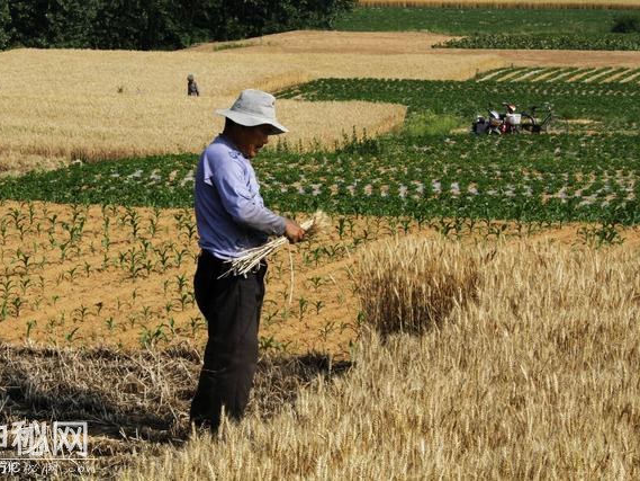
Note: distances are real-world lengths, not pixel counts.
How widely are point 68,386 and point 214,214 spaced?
2.56 m

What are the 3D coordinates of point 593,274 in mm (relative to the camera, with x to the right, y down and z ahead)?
(2301, 284, 10935)

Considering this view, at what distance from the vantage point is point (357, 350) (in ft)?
32.5

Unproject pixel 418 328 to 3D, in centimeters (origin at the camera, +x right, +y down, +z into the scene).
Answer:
(82, 73, 1074)

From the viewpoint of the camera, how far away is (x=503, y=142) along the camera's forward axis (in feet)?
109

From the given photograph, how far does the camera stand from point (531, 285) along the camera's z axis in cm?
1053

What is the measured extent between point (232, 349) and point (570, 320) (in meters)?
2.71

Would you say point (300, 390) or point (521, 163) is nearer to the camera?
point (300, 390)

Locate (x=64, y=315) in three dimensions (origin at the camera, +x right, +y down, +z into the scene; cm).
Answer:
(-268, 79, 1363)

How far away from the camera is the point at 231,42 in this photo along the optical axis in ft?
262

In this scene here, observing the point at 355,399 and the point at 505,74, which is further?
the point at 505,74

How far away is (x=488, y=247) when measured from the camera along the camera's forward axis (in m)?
11.4

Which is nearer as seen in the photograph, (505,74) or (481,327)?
(481,327)

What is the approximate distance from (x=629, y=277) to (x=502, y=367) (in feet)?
8.85

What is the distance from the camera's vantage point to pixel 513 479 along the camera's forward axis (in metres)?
6.49

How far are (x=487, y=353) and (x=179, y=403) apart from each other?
247cm

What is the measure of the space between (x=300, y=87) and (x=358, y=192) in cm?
3001

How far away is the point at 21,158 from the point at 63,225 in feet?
42.8

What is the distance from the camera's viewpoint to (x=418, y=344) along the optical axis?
379 inches

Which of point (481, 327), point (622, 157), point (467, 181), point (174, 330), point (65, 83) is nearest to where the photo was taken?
point (481, 327)

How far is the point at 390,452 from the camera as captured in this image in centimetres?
675

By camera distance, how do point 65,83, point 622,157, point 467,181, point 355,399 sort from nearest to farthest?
point 355,399, point 467,181, point 622,157, point 65,83

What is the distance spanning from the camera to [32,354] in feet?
37.7
